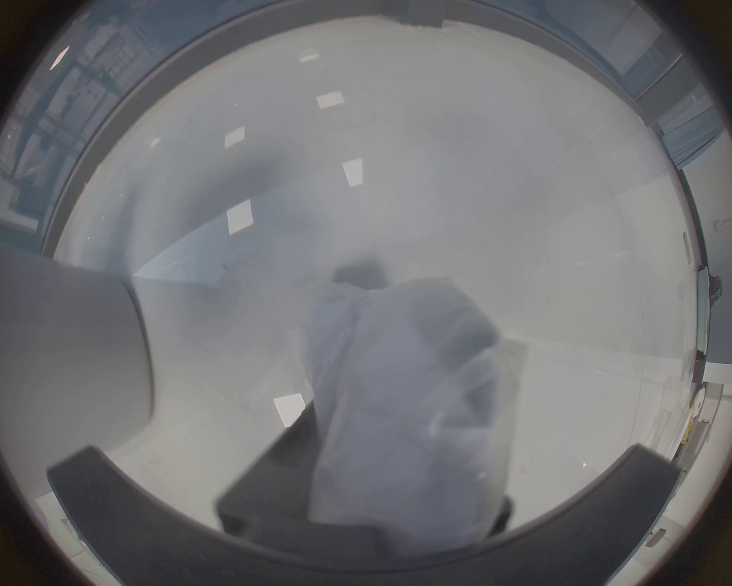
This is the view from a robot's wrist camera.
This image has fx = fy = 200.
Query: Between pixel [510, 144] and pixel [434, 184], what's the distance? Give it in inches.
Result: 3.9 in
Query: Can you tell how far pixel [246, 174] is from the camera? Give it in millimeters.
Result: 121 mm
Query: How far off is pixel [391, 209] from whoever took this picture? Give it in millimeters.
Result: 122 mm
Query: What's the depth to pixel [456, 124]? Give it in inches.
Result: 4.8 in
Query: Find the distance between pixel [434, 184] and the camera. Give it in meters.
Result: 0.121 m
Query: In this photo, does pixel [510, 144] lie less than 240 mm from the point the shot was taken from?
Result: yes
